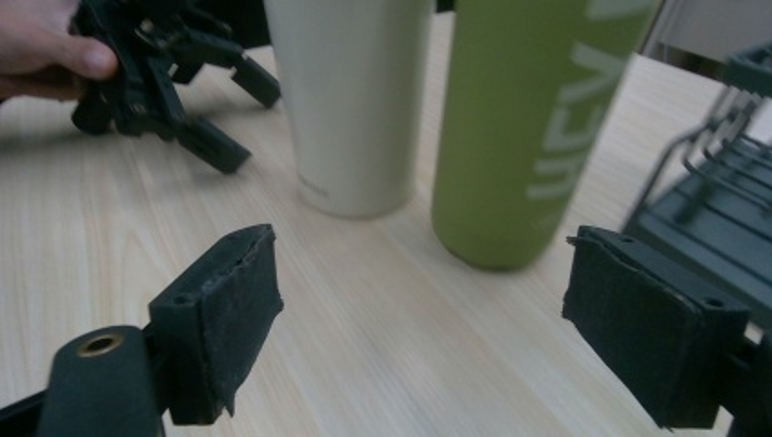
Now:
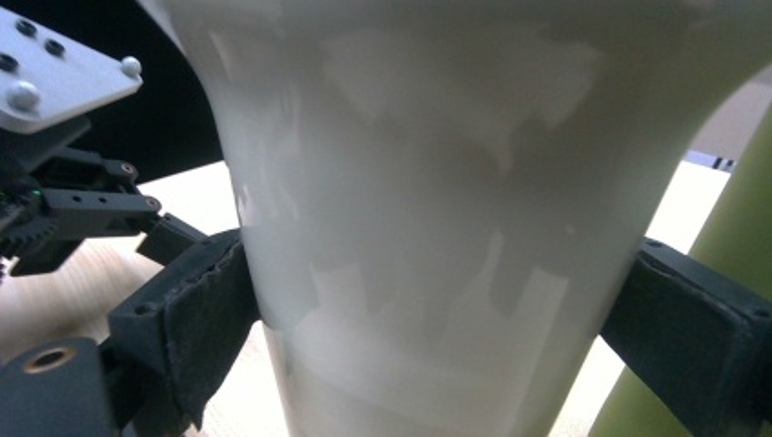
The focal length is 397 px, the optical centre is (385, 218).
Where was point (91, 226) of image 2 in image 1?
[209, 55]
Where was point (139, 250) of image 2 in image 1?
[233, 78]
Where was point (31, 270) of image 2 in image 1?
[181, 82]
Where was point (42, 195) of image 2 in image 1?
[187, 30]
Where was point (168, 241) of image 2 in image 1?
[249, 76]
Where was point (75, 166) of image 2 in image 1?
[202, 24]
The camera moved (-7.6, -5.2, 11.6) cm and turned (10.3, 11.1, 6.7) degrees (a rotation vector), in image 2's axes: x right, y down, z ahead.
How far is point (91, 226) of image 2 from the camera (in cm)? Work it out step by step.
Same point in image 1: (209, 55)
Lens distortion: small
With the camera's turn undone = (209, 55) rotated by (-10.3, -11.1, -6.7) degrees = (104, 147)
Parallax in y = 147 - 226 = -79 px
Pixels from centre = 147 - 218 = -71 px
Depth = (focal length × move down - pixels from centre × move ahead) / parallax = (397 × (-5.2) - (-71) × 11.6) / (-79) = (-2064.4 - (-823.6)) / (-79) = -1240.8 / (-79) = 15.7 cm
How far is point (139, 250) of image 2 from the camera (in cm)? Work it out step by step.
Same point in image 1: (233, 78)
Lens distortion: small
With the camera's turn undone = (233, 78) rotated by (-10.3, -11.1, -6.7) degrees = (133, 168)
Parallax in y = 168 - 250 = -82 px
Pixels from centre = 168 - 218 = -50 px
Depth = (focal length × move down - pixels from centre × move ahead) / parallax = (397 × (-5.2) - (-50) × 11.6) / (-82) = (-2064.4 - (-580)) / (-82) = -1484.4 / (-82) = 18.1 cm
